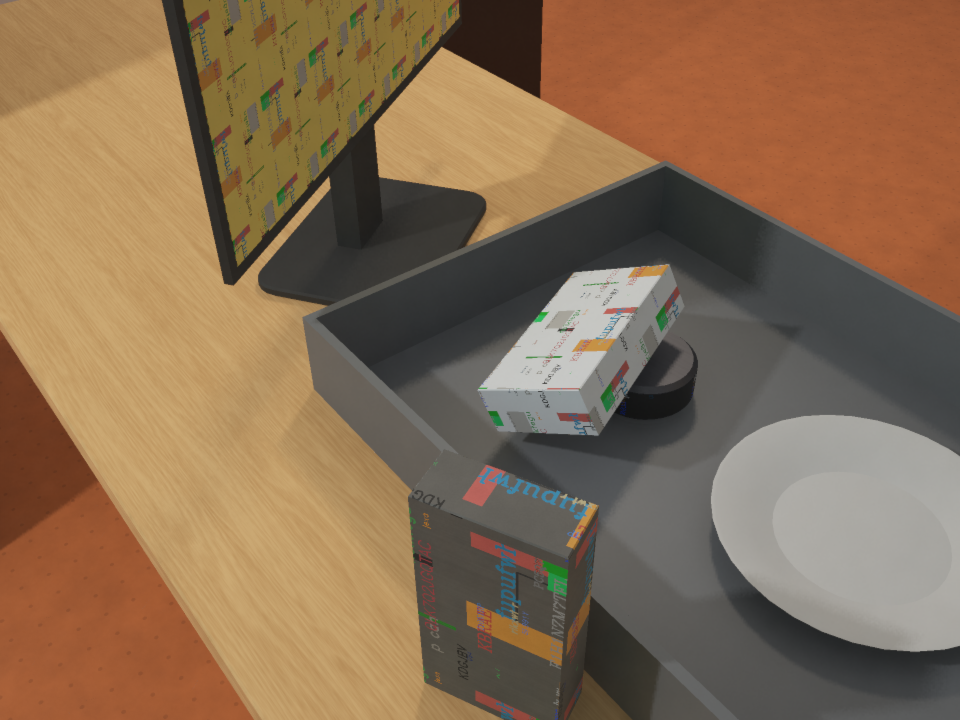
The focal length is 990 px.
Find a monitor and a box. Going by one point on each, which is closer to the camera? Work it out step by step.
Monitor: pixel (298, 125), depth ≈ 76.8 cm
Box: pixel (502, 588), depth ≈ 51.2 cm
Comparison: 51.2 < 76.8
Answer: box
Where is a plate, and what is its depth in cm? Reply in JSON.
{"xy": [847, 528], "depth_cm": 69.4}
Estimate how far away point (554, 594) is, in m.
0.494
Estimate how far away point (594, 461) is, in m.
0.752
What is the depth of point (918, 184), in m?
2.245
